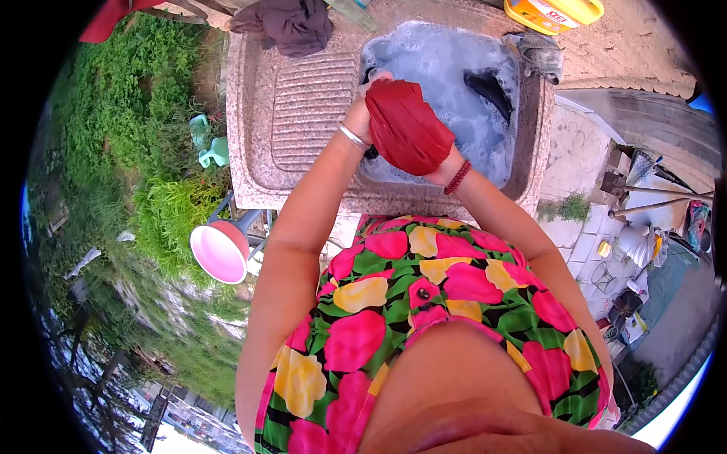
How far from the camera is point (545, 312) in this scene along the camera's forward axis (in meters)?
0.161

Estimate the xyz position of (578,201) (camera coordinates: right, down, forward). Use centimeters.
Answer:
(155.9, -22.3, 126.7)

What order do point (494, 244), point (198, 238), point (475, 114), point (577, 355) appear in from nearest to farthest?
point (577, 355) → point (494, 244) → point (475, 114) → point (198, 238)

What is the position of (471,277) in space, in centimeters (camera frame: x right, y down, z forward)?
(9.3, 4.7, 21.1)

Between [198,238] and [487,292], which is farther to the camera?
[198,238]

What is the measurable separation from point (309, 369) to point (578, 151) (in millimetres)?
1802

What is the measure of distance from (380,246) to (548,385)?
219 millimetres

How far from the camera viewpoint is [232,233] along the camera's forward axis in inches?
37.39

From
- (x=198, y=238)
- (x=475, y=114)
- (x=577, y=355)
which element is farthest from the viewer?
(x=198, y=238)

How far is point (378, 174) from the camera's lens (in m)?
0.582

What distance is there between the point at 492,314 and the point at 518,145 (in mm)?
526

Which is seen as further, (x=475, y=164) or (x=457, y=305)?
(x=475, y=164)

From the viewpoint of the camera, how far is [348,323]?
0.181 meters

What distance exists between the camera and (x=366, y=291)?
205 mm

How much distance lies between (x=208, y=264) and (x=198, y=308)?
5.978 ft

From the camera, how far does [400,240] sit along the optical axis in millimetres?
261

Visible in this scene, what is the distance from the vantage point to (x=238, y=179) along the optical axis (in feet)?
1.592

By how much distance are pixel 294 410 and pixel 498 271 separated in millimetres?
217

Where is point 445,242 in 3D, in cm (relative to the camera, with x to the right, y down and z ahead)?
(7.6, 1.4, 24.9)

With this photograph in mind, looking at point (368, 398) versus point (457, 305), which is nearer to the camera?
point (368, 398)

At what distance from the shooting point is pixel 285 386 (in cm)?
13.4

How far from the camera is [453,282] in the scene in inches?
8.45

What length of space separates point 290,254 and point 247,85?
0.432 metres
